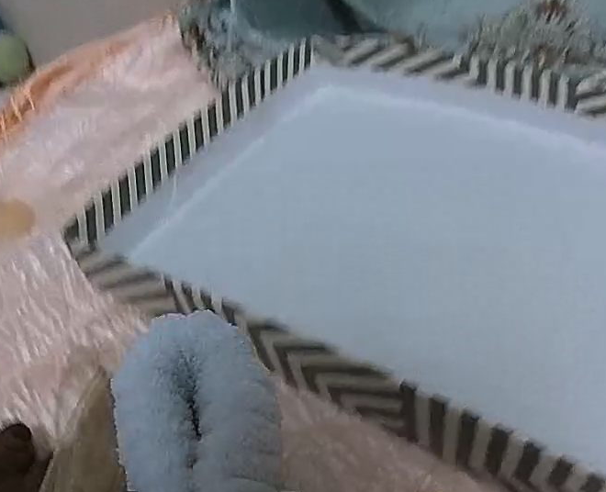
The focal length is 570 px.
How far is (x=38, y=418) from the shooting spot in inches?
8.19

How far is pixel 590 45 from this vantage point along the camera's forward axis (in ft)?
1.063

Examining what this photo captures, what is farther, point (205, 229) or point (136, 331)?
point (205, 229)

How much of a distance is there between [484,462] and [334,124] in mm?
240

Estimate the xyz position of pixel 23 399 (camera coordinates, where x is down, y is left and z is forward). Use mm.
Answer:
(64, 121, 217)

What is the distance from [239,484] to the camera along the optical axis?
3.98 inches

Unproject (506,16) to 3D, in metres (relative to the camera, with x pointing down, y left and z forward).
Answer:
(-0.164, -0.144, 0.354)

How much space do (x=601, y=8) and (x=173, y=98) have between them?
1.070 feet

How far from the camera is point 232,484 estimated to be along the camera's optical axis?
101 mm

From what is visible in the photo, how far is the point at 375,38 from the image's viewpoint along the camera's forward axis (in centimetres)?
41.3

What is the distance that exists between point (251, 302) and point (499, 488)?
130 mm

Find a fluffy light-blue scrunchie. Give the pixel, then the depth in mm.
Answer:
(196, 434), 114 mm

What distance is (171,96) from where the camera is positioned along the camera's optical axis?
1.443 ft

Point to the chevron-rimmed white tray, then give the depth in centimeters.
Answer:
[377, 392], 17.0 centimeters

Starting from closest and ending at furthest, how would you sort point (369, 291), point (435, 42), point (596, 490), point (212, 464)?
point (212, 464) → point (596, 490) → point (369, 291) → point (435, 42)

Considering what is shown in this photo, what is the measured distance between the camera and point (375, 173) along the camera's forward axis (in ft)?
0.994

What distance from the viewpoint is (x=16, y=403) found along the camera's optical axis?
0.709ft

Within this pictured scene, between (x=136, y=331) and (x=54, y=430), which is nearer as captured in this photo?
(x=54, y=430)

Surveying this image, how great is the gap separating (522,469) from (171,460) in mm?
101
